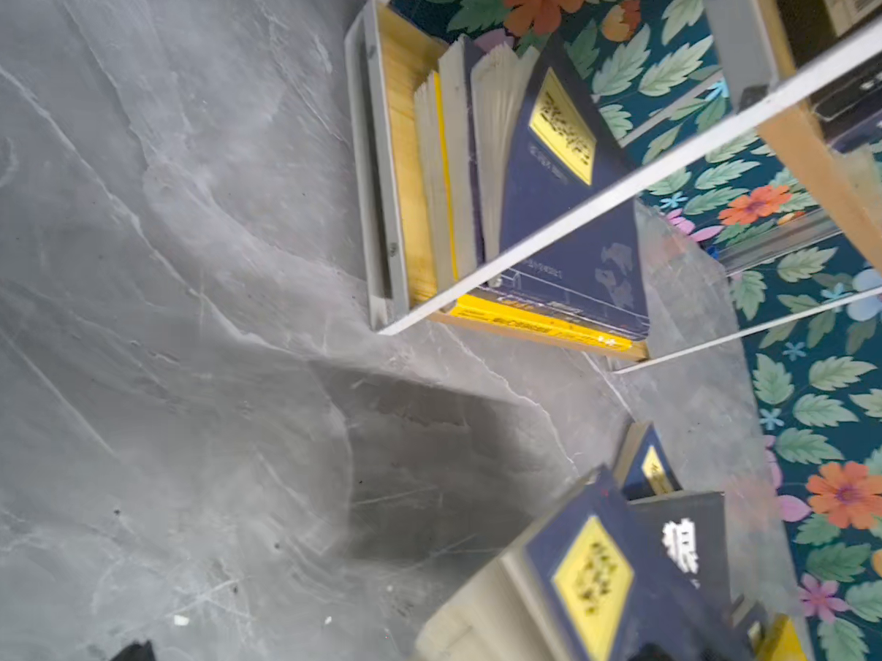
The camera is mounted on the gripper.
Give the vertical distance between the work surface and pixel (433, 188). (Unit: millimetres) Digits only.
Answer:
44
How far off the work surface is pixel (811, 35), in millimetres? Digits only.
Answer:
215
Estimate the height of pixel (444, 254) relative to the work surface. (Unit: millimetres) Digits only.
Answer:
45
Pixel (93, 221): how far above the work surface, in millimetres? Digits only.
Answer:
0
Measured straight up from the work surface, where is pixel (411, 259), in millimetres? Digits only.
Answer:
37
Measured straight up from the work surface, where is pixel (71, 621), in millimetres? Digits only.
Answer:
0
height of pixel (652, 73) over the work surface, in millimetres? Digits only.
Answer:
86
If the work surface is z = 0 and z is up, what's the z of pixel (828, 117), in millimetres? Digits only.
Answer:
212
